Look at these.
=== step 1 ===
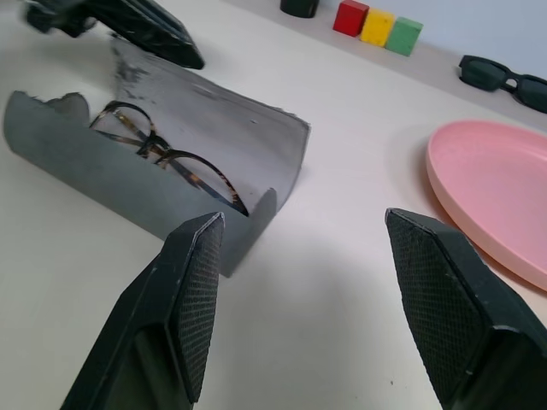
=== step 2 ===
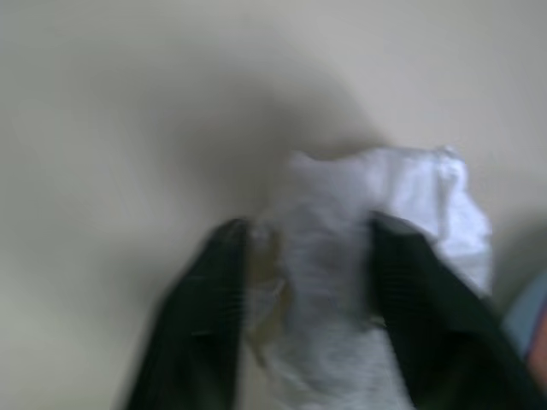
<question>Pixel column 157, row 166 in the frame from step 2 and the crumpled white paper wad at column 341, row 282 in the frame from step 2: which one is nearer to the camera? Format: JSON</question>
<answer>{"result": "crumpled white paper wad at column 341, row 282 in the frame from step 2"}</answer>
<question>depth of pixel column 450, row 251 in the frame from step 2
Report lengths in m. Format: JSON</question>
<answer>{"result_m": 0.103}</answer>
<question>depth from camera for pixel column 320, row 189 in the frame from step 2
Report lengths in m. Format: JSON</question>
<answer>{"result_m": 0.092}</answer>
